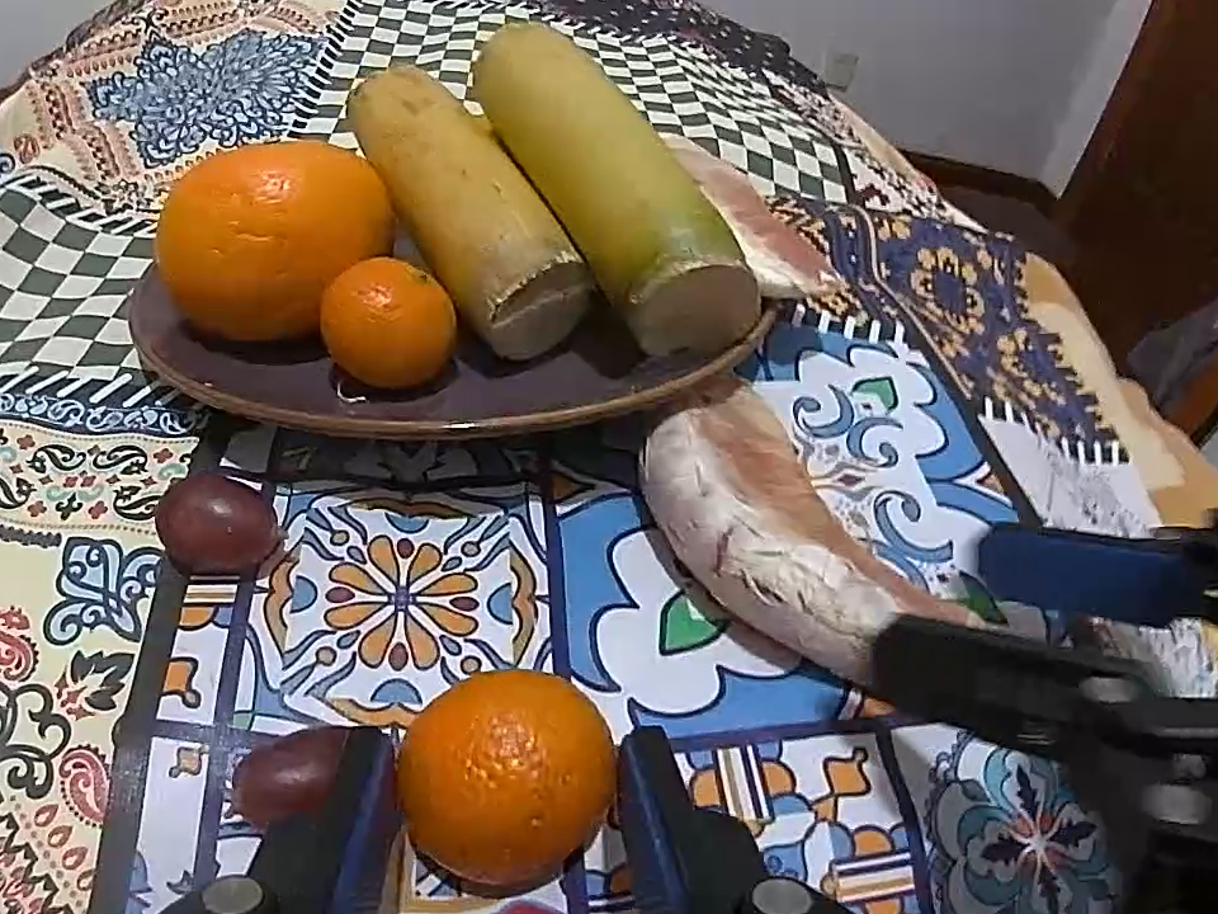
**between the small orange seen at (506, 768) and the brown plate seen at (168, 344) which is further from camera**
the brown plate

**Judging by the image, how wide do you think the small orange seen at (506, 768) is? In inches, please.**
roughly 1.4 inches

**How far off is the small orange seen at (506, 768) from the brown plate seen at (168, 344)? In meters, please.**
roughly 0.150 meters

